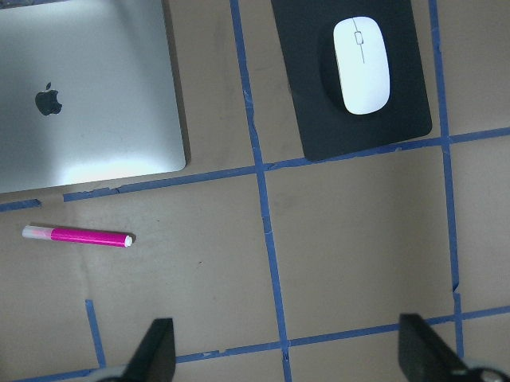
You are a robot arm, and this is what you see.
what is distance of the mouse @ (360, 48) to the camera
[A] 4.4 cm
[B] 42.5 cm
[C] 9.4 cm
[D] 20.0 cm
B
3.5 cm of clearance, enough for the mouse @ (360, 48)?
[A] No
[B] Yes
A
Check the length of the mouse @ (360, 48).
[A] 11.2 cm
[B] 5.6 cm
A
